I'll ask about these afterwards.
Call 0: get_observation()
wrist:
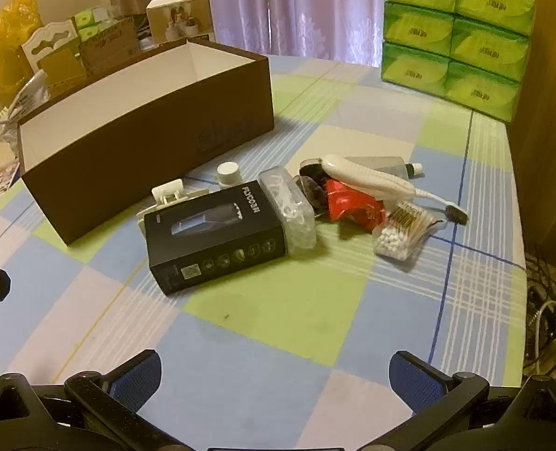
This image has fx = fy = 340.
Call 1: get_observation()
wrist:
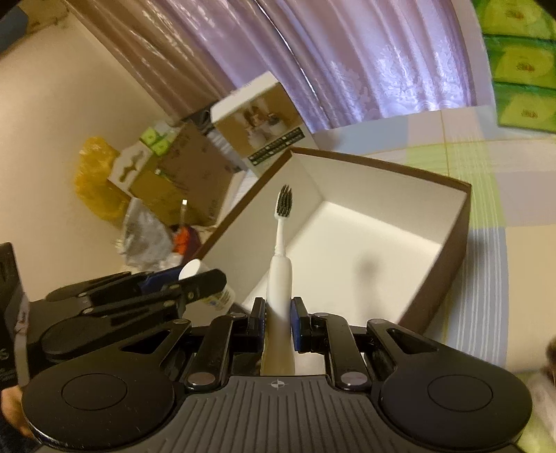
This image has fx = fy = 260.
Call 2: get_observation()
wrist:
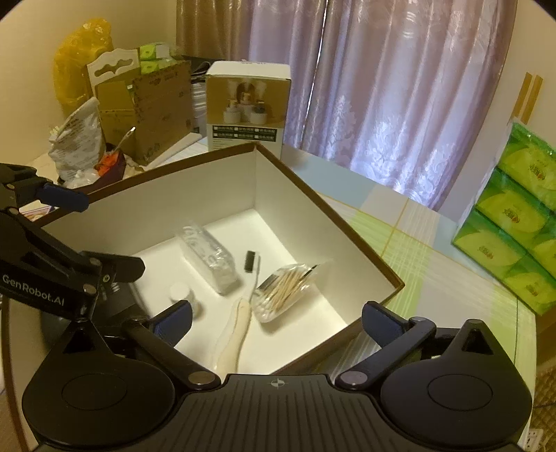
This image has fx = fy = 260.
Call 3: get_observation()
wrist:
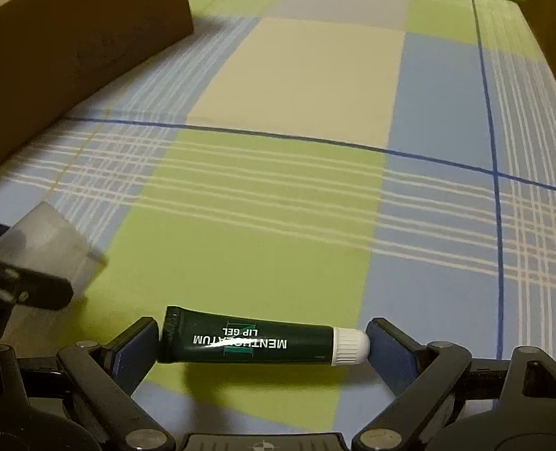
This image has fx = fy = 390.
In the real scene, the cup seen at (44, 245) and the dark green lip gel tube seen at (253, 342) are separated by 13.4 centimetres, point to point.
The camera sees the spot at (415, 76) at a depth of 30.3 centimetres.
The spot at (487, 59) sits 31.9 centimetres from the camera.
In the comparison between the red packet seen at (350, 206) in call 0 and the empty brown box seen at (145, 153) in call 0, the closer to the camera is the red packet.
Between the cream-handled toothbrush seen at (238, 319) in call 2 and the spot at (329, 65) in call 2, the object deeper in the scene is the spot at (329, 65) in call 2.
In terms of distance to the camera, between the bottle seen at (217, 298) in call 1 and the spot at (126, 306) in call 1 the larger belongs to the bottle seen at (217, 298) in call 1.
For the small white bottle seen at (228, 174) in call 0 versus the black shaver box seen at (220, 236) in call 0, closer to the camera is the black shaver box.
